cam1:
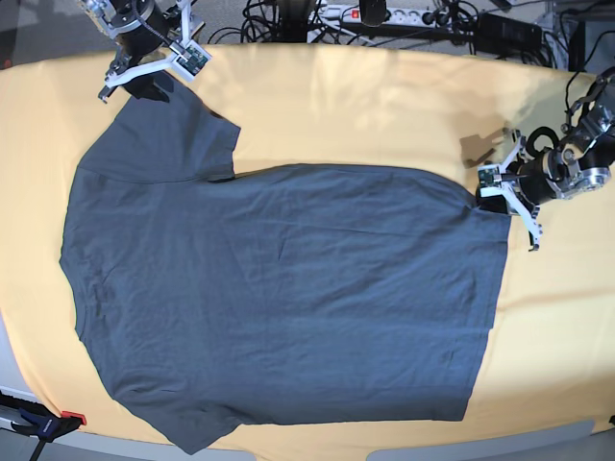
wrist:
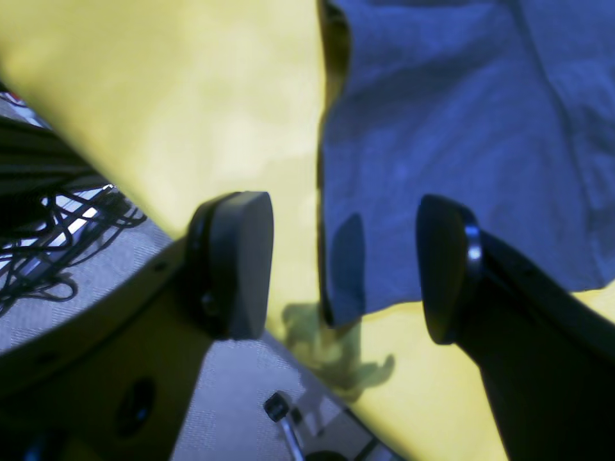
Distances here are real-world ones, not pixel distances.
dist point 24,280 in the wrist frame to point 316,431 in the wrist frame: 794 mm
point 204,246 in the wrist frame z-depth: 80 mm
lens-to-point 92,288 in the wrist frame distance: 774 mm
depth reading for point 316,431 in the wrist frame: 998 mm
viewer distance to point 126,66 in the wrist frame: 127 mm
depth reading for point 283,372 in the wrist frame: 941 mm
